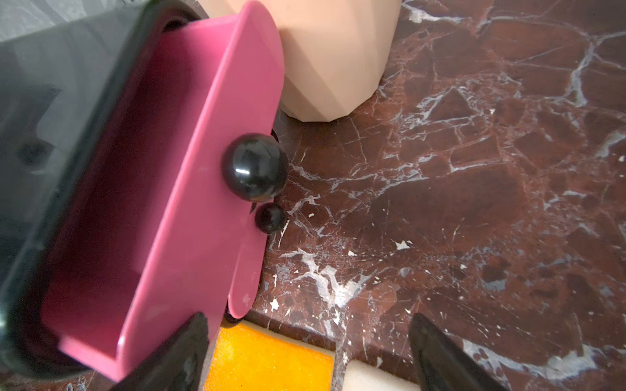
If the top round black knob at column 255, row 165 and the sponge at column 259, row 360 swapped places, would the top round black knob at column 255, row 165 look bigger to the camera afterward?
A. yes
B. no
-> B.
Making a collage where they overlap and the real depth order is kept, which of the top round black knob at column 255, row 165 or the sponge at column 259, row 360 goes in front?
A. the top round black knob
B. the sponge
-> A.
